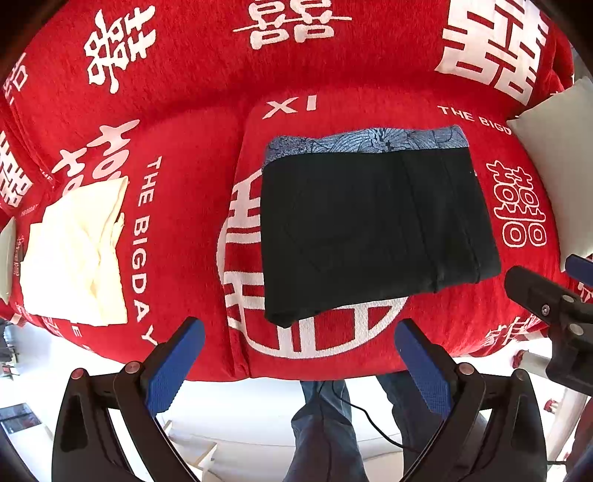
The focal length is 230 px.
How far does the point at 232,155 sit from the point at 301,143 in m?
0.179

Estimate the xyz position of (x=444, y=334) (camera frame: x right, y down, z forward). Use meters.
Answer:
(0.214, 0.115, 0.263)

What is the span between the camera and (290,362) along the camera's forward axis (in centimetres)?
29.5

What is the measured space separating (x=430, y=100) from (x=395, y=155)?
276 mm

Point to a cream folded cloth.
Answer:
[78, 252]

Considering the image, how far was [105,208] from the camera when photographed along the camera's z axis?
1.007 feet

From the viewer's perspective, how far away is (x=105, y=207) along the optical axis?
307 mm

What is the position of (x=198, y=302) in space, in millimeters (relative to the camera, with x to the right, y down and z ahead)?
(-141, 71, 310)

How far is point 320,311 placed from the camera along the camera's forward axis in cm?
22.6

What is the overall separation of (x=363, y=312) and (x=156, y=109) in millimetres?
545

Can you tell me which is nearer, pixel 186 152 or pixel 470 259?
pixel 470 259

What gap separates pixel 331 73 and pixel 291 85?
8.1 centimetres

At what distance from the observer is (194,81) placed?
12.47 inches

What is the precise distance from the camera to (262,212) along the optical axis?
0.786 ft

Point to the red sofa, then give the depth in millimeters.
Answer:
[193, 156], 358 millimeters

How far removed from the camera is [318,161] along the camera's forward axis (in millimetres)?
231

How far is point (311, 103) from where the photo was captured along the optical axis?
13.99 inches

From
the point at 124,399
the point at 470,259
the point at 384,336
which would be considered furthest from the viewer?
the point at 384,336

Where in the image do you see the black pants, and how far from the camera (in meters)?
[374,230], 0.218 meters

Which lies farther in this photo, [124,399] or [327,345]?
[327,345]
